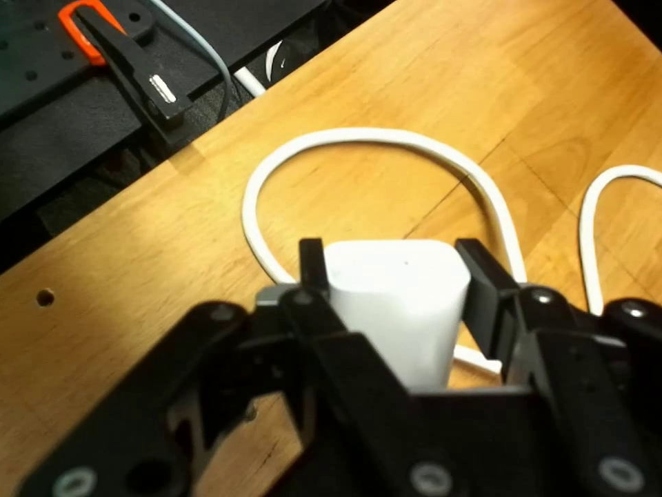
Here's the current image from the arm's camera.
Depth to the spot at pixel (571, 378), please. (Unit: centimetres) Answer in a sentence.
The depth of the spot at pixel (571, 378) is 9 centimetres.

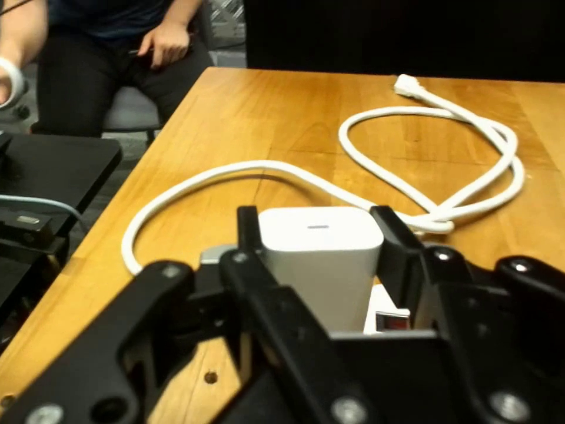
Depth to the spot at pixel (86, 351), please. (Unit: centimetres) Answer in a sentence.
The depth of the spot at pixel (86, 351) is 8 centimetres.

